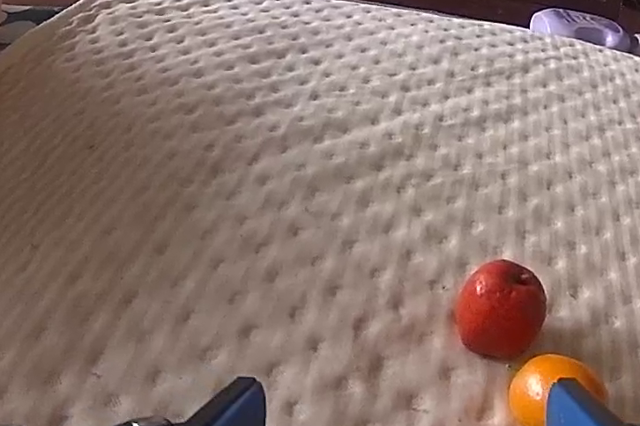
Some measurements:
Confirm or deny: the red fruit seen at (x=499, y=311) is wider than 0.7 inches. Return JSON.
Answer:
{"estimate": true}
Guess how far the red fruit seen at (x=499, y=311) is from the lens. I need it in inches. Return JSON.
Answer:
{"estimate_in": 9.1}
